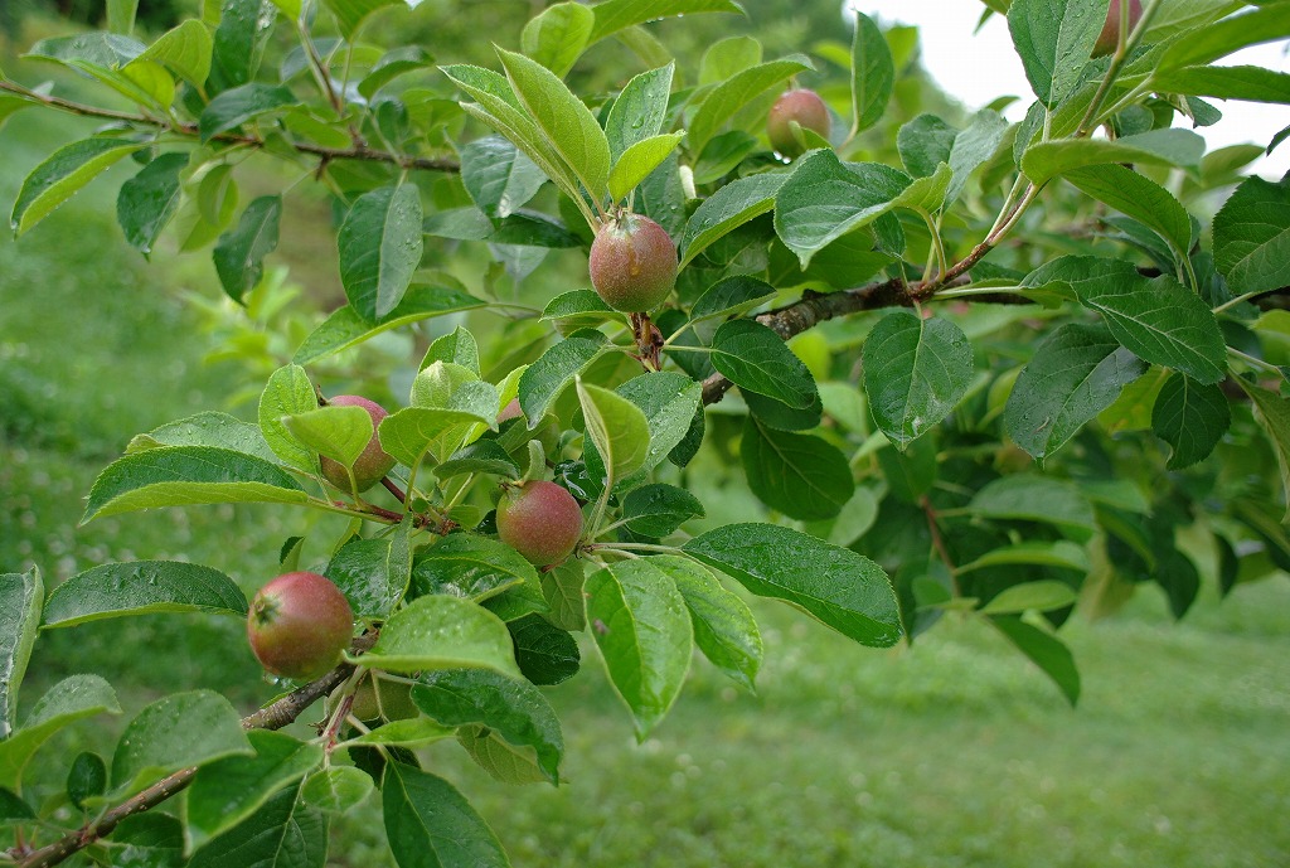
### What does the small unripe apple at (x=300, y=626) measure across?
about 36mm

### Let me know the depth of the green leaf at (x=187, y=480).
about 441mm

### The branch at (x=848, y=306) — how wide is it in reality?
about 11mm

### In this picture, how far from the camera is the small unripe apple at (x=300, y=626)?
about 421mm

